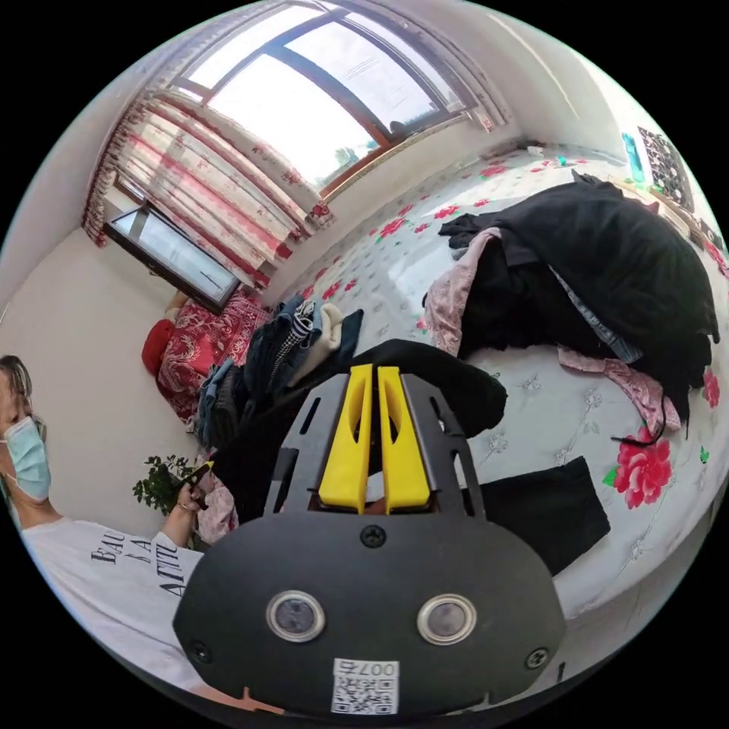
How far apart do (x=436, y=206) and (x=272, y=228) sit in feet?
5.269

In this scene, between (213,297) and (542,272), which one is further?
(213,297)

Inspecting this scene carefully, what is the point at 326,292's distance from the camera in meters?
1.677

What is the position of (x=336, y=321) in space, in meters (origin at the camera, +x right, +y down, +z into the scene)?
(-0.158, -0.265, 1.090)

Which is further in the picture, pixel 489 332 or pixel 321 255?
pixel 321 255

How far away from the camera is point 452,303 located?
1.855 feet

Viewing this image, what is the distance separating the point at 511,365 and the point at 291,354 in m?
0.879

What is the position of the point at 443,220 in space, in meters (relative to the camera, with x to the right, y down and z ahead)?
(0.504, -0.993, 1.142)

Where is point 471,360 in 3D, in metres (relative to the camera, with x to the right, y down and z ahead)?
(0.318, -0.037, 0.602)

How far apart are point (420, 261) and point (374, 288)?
30.5 cm

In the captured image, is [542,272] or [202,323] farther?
[202,323]

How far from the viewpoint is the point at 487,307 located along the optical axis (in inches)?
20.47

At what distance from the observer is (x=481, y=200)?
3.276 feet

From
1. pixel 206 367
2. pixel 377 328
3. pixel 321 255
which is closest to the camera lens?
pixel 377 328

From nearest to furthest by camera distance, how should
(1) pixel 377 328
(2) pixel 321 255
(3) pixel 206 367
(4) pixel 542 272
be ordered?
1. (4) pixel 542 272
2. (1) pixel 377 328
3. (3) pixel 206 367
4. (2) pixel 321 255

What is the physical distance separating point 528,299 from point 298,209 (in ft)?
7.162

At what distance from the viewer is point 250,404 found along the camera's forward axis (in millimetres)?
1188

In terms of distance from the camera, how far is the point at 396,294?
1030 mm

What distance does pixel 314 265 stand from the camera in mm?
2265

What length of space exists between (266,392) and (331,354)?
0.444 metres

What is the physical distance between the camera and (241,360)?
6.521 ft

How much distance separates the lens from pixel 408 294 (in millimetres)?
971

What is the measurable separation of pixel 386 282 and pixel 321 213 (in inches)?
53.15
